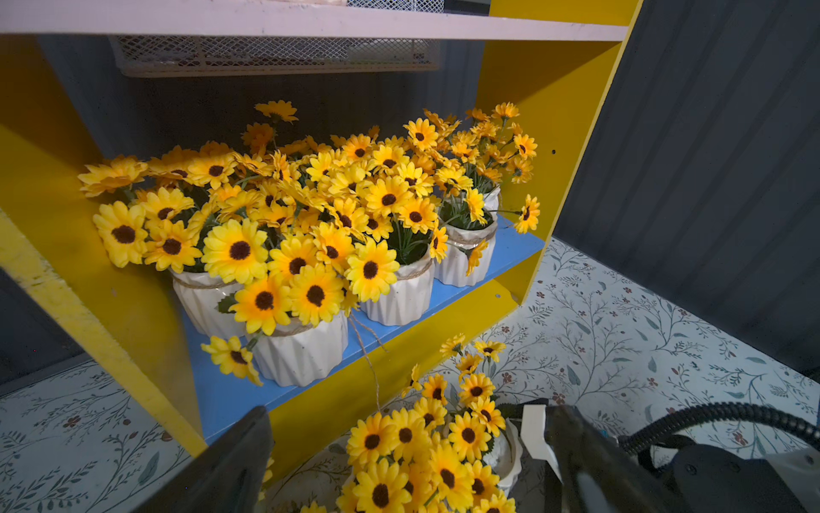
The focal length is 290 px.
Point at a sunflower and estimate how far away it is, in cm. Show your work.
Pixel: (118, 221)
Edges: (101, 238), (143, 229)
Size in pixels = √((143 − 101)² + (238 − 229)²) = 43 px
Real size ≈ 2.6 cm
Depth = focal length × real size ÷ size in pixels = 290 × 2.6 ÷ 43 = 17.5 cm
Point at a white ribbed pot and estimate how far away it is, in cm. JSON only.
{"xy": [200, 291], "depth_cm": 25.9}
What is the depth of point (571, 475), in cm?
8.3
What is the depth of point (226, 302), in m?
0.214
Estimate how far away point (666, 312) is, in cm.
56.3
